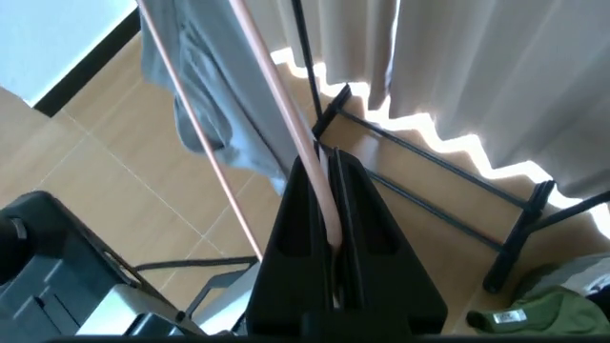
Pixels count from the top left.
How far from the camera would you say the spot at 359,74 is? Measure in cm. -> Maybe 107.2cm.
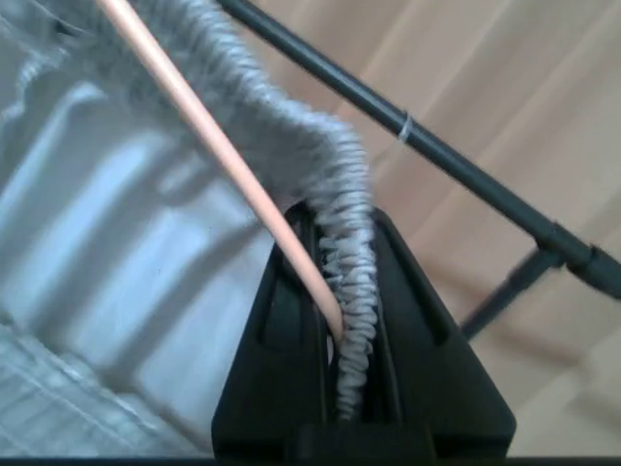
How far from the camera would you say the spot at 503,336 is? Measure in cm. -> Maybe 65.9cm.
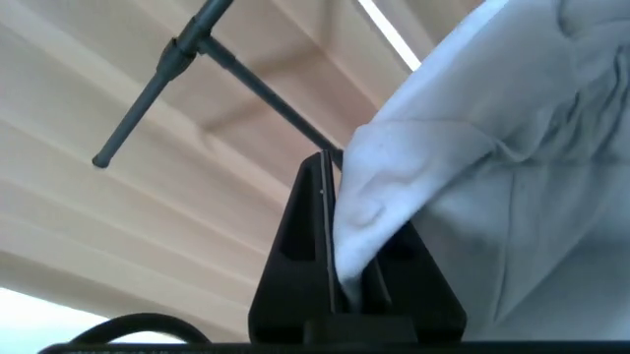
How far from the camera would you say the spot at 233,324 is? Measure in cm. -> Maybe 134.0cm.
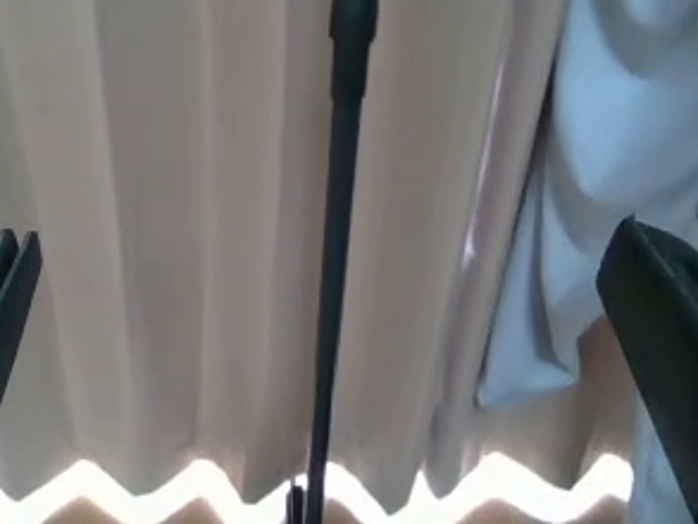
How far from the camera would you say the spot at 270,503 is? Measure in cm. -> Maybe 116.8cm.
